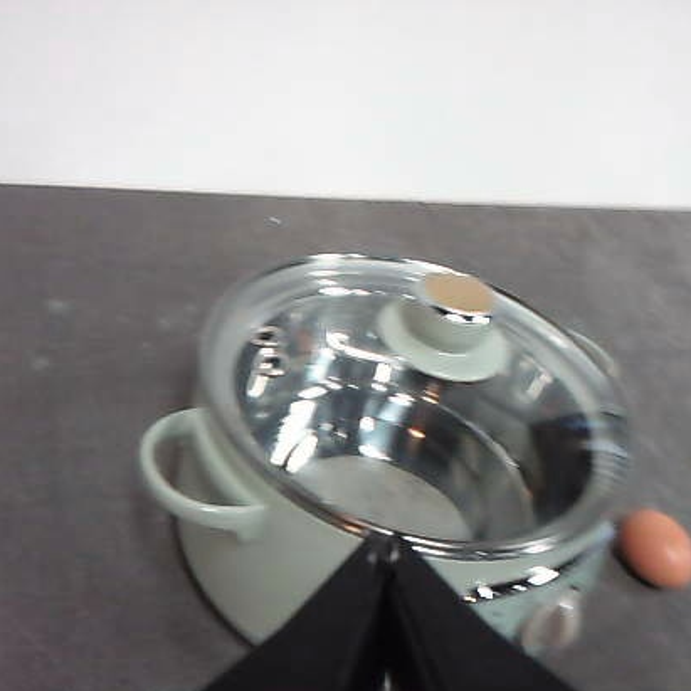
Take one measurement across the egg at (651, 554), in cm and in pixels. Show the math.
Real size: about 4.9 cm
Edge pixels: (631, 575), (682, 524)
Size in the image = sqrt((682 - 631)^2 + (575 - 524)^2) = 72 px
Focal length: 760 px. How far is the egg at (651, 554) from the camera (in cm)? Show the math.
Distance from the camera = focal length * real size / size in the image = 760 * 4.9 / 72 = 51.7 cm
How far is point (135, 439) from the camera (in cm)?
51.8
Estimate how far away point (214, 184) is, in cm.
81.0
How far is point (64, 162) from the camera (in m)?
0.74
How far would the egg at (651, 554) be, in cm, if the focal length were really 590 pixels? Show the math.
Distance from the camera = focal length * real size / size in the image = 590 * 4.9 / 72 = 40.2 cm
